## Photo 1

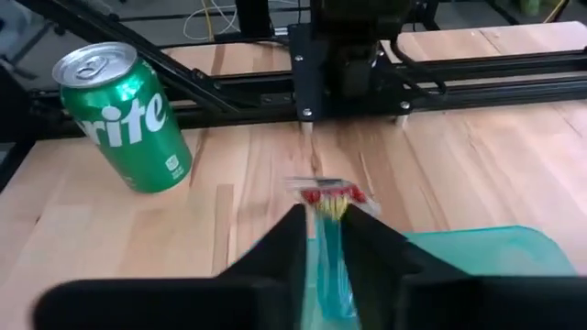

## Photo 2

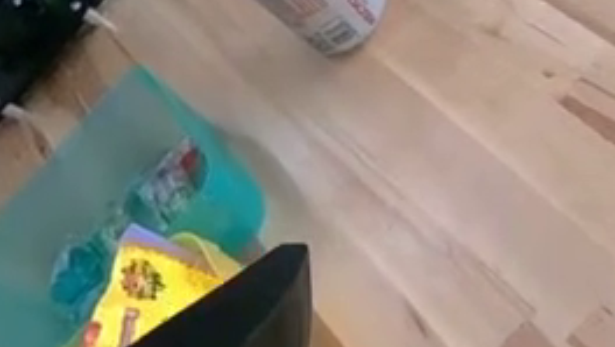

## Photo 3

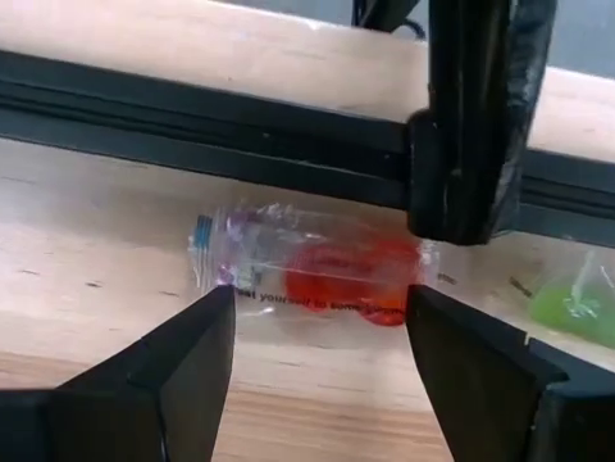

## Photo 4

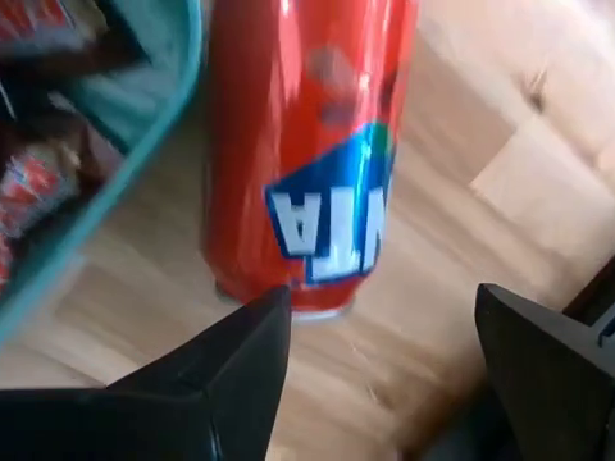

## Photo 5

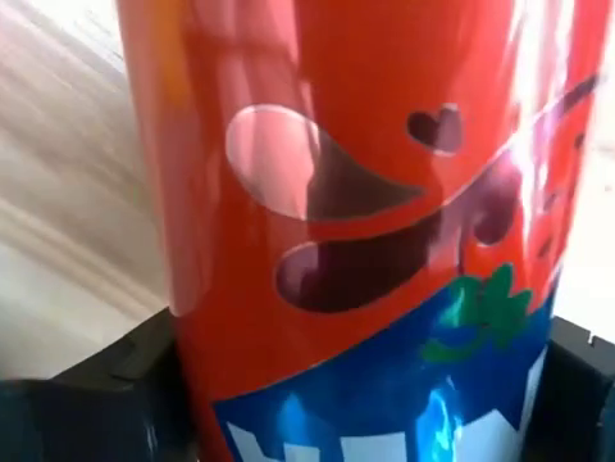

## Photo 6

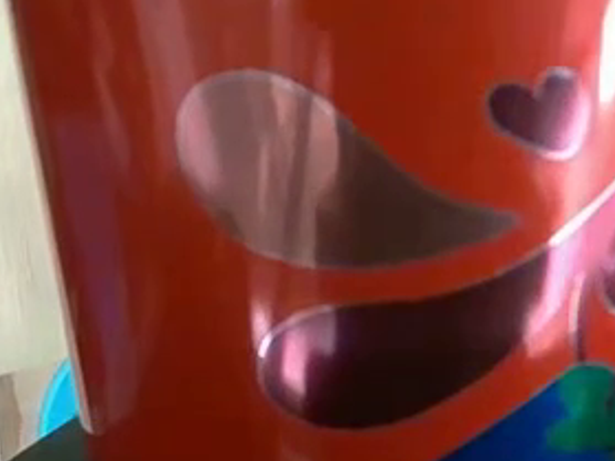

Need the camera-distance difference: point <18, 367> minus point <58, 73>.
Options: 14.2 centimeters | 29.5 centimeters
29.5 centimeters
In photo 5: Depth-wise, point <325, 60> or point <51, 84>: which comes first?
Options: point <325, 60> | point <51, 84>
point <325, 60>
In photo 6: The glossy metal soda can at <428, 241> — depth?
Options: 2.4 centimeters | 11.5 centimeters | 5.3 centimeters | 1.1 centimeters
5.3 centimeters
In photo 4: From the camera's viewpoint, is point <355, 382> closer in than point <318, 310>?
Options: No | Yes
No
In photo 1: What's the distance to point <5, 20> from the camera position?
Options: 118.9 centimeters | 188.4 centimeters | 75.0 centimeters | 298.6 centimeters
188.4 centimeters
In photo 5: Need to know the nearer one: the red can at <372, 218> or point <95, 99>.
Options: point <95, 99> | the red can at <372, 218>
the red can at <372, 218>
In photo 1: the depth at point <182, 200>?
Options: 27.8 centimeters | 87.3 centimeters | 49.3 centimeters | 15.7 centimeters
27.8 centimeters
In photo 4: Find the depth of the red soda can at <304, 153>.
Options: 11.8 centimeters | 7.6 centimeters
11.8 centimeters
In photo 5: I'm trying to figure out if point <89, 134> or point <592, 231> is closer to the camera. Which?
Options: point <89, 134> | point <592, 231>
point <89, 134>
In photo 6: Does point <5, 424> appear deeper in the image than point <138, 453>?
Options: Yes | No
Yes
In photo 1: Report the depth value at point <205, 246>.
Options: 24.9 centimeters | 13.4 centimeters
24.9 centimeters
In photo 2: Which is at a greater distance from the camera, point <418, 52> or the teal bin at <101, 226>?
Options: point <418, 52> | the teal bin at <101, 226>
the teal bin at <101, 226>
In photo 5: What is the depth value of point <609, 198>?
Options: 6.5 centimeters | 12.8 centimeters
12.8 centimeters
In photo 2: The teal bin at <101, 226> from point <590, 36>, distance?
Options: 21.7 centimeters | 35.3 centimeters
35.3 centimeters
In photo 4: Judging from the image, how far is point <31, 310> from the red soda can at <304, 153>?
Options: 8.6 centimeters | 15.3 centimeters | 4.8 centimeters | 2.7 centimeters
15.3 centimeters
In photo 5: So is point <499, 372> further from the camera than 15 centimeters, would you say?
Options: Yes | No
No
